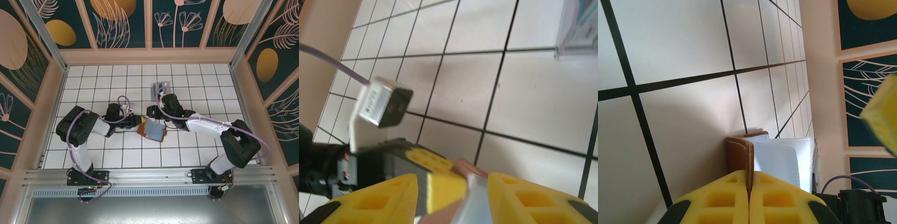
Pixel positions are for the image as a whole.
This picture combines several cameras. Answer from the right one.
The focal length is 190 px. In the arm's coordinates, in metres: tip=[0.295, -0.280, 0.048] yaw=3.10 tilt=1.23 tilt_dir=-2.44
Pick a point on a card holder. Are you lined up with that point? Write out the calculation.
Card holder: at (739, 154)
Where the gripper would land, going straight down: (689, 176)
Error right in the picture ≈ 0.025 m
Error up in the picture ≈ 0.014 m
Picture right, in the arm's axes = (cos(yaw), sin(yaw)) = (cos(3.10), sin(3.10)) = (-0.999, 0.042)
Picture up, in the arm's axes = (-sin(yaw), cos(yaw)) = (-0.042, -0.999)
Move = error right · picture right + error up · picture up = 0.025 · (-0.999, 0.042) + 0.014 · (-0.042, -0.999) = (-0.026, -0.013) m
Target = tip + move = (0.295, -0.280) + (-0.026, -0.013) = (0.269, -0.293) m
Distance to move = √((-0.026)² + (-0.013)²) = 0.029 m
Lined up (within 0.02 m)? 0.029 ≥ 0.02, so no
